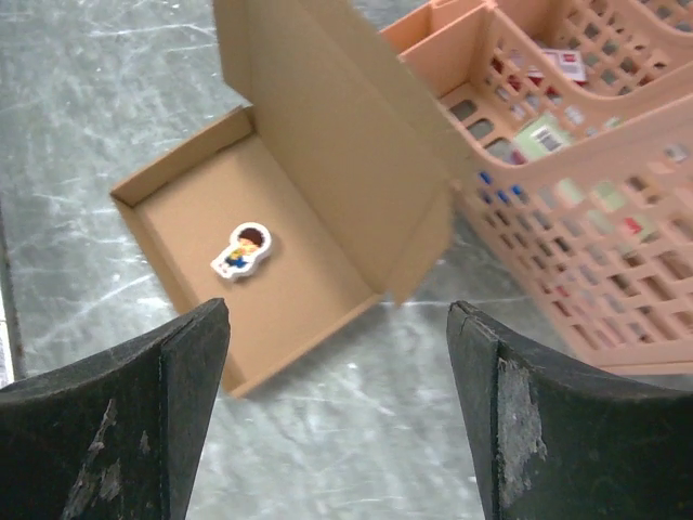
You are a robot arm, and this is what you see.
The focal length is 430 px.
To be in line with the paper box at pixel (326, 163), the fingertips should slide 17 millimetres left.
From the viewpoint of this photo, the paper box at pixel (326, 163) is 297 millimetres away.
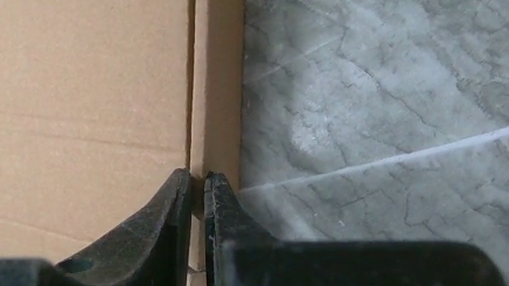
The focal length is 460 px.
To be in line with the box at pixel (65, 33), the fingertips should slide 55 millimetres left.
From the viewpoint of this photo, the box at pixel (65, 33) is 175 millimetres away.
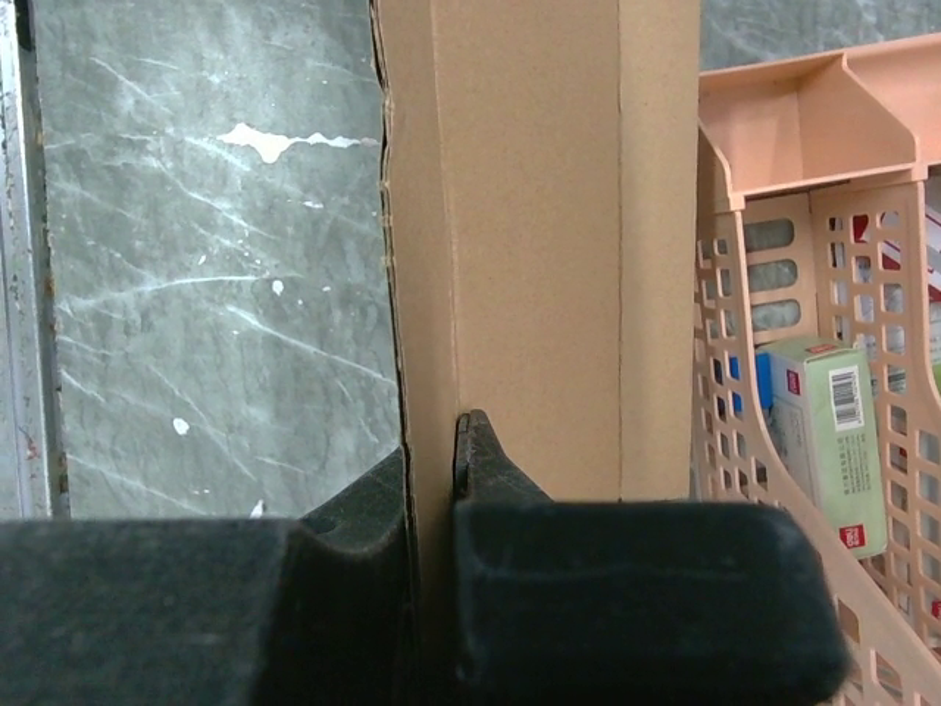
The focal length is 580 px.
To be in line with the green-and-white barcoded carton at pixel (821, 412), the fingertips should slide 176 millimetres right.
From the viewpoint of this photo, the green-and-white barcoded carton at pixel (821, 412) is 292 millimetres away.
